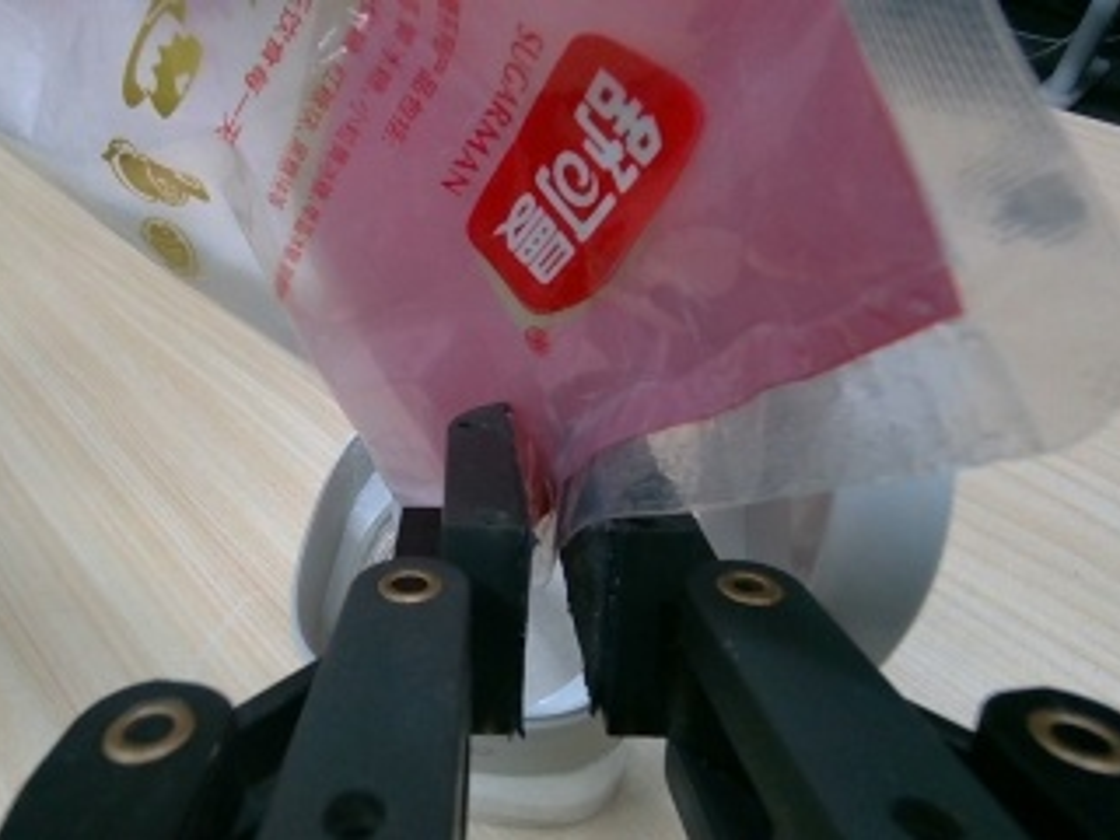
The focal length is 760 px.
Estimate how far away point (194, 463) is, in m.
0.312
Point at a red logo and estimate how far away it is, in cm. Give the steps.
Location: (593, 162)
Edge pixels: (515, 297), (650, 63)
Span in pixels = sqrt((650 - 515)^2 + (297 - 63)^2) = 270 px
Physical span: about 2.7 cm
Depth = focal length * physical span / span in pixels = 760 * 2.7 / 270 = 7.6 cm
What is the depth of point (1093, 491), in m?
0.263
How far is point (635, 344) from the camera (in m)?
0.080
